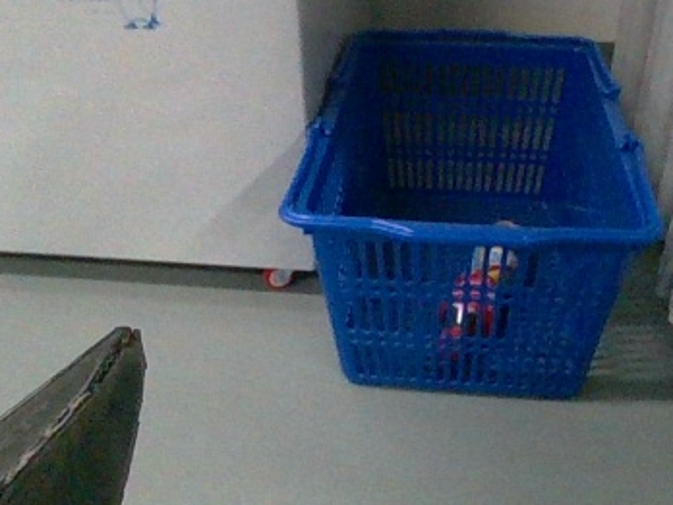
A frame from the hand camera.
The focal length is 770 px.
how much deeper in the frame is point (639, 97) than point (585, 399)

13.9 centimetres.

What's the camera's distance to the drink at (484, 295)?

75.4 centimetres.

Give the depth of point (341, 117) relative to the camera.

84.1 centimetres.

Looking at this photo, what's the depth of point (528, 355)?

79.7 centimetres.

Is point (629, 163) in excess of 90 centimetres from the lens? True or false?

False.

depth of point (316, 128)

80.1 centimetres.

